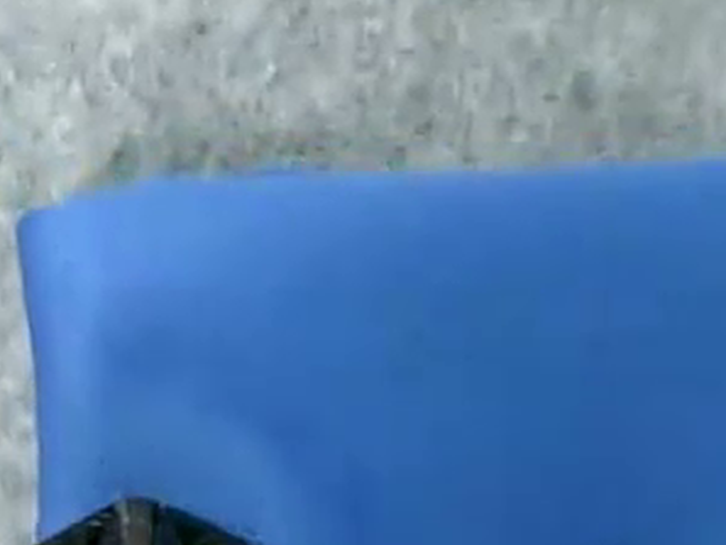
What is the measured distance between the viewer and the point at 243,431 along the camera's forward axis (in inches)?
5.02

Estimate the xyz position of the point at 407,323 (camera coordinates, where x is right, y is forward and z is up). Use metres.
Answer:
(0.005, 0.130, -0.006)

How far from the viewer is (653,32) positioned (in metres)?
0.14

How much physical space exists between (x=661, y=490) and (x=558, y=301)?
1.06 inches

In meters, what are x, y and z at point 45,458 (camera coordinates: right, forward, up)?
(-0.036, 0.124, -0.021)

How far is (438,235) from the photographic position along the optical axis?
129 mm

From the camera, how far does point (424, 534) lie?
0.439 feet

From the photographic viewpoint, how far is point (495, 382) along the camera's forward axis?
133 mm

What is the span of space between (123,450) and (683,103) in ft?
0.26

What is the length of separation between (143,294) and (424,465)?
3.9 cm

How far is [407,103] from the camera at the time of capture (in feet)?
0.44

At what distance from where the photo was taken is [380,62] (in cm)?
13.2

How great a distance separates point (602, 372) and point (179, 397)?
1.96 inches

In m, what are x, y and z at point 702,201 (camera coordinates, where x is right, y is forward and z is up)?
(0.038, 0.135, 0.008)

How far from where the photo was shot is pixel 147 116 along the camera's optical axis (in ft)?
0.41

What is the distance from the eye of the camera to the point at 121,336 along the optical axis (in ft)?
0.40

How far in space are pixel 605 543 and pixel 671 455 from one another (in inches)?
0.52

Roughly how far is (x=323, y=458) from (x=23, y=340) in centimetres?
3.8
